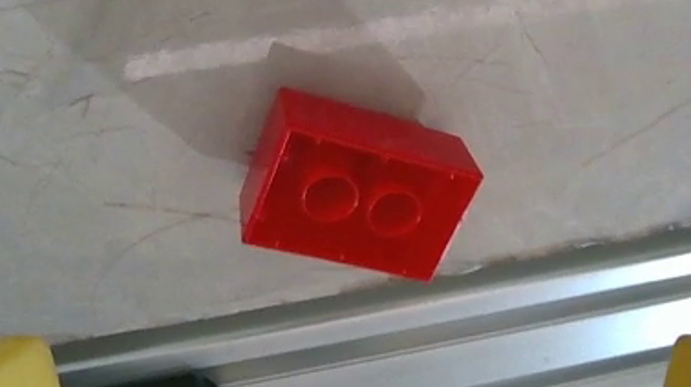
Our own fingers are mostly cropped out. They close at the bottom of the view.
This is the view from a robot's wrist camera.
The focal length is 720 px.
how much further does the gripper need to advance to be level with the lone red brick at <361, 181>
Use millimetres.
70 millimetres.
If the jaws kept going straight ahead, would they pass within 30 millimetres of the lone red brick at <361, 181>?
Yes.
